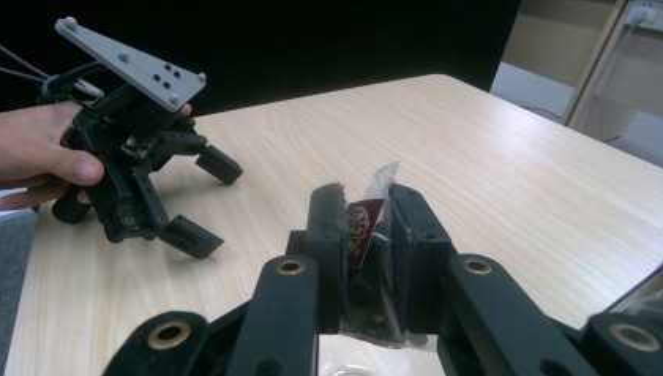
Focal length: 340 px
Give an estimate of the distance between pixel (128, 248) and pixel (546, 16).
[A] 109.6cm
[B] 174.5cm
B
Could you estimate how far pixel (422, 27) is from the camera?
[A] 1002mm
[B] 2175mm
A
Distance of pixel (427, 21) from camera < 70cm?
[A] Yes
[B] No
B
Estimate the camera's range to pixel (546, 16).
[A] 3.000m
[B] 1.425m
B
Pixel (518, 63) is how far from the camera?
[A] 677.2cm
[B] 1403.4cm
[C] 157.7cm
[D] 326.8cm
C
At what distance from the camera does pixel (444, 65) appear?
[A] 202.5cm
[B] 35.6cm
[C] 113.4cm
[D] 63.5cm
C
